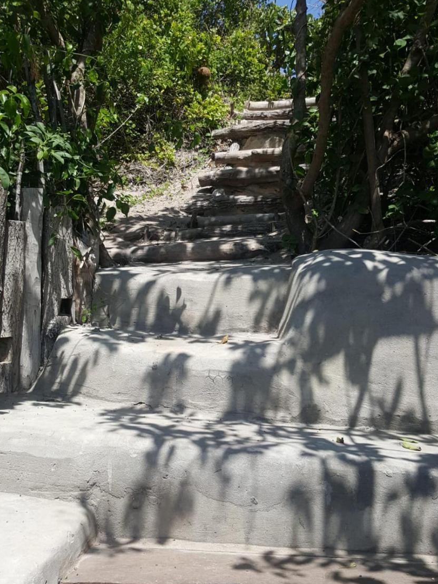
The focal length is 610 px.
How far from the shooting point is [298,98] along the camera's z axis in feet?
16.4

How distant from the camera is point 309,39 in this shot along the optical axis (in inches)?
200

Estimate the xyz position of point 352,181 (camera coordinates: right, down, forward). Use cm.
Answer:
(109, -90, 496)

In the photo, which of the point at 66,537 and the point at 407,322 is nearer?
the point at 66,537

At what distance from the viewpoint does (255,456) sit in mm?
3100

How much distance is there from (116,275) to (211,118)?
17.5 feet

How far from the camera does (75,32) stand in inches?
196

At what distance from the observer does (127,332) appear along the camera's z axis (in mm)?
4415

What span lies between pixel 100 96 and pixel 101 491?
337 cm

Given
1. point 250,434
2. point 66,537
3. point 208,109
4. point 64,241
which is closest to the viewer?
point 66,537

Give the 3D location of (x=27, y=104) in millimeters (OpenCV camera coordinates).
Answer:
(-1206, -1181, 3786)

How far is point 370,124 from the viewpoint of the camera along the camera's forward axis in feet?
15.2

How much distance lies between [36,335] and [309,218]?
229cm

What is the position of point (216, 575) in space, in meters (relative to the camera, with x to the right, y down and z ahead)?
(-0.01, 1.28, 2.77)

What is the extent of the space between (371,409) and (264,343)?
770 mm

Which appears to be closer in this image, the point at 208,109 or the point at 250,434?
the point at 250,434

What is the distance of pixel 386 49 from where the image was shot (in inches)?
185

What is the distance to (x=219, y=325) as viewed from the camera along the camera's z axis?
452 centimetres

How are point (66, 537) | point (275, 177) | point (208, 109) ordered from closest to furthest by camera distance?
1. point (66, 537)
2. point (275, 177)
3. point (208, 109)

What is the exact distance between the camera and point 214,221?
6297 millimetres

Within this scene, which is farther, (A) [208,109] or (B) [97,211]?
(A) [208,109]

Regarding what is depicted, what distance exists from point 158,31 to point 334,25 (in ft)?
20.9

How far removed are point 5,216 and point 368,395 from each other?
2.56 meters
